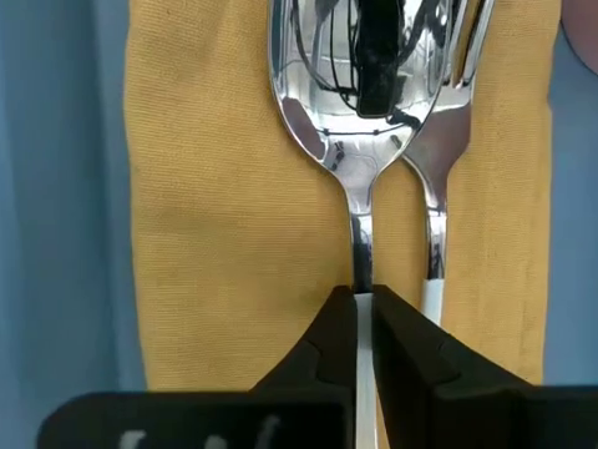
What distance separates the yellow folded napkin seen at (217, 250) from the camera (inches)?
4.0 in

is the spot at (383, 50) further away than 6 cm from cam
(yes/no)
yes

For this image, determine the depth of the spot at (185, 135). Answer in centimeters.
9.5 cm

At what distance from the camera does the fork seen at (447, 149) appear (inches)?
4.1 in

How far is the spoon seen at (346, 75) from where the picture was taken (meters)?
0.094 m

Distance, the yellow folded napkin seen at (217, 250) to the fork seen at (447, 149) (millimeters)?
65 mm

